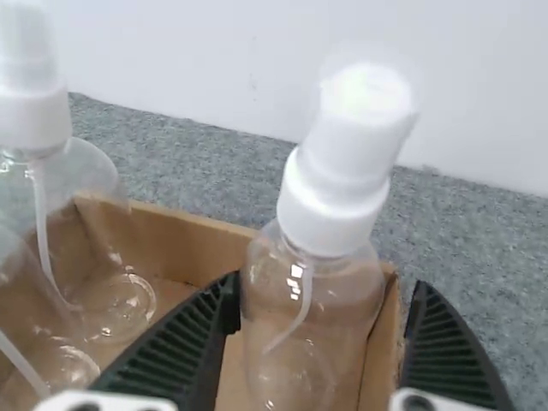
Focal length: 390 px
- Checking: how far is the spot at pixel (425, 141) from my camera right now?
A. 51 centimetres
B. 36 centimetres
- B. 36 centimetres
- What is the depth value of the spot at pixel (452, 355)?
A. 1 centimetre
B. 4 centimetres
C. 9 centimetres
D. 2 centimetres
- C. 9 centimetres
- Need to know the nearer one: the spot at pixel (527, 76) or the spot at pixel (479, 165).
A. the spot at pixel (527, 76)
B. the spot at pixel (479, 165)
- A. the spot at pixel (527, 76)
- i need the depth for the spot at pixel (513, 263)
A. 50 centimetres
B. 31 centimetres
C. 19 centimetres
D. 11 centimetres
- B. 31 centimetres
- What is the depth value of the spot at pixel (527, 303)?
A. 14 centimetres
B. 7 centimetres
C. 29 centimetres
- C. 29 centimetres
- Where along the depth axis is the spot at pixel (343, 47), counting from the camera?
A. 15 centimetres
B. 33 centimetres
C. 10 centimetres
D. 22 centimetres
- B. 33 centimetres
- If you measured straight from the spot at pixel (343, 47) to the spot at pixel (513, 263) with a ruler, what would you get?
A. 33 centimetres
B. 15 centimetres
C. 22 centimetres
D. 10 centimetres
- C. 22 centimetres
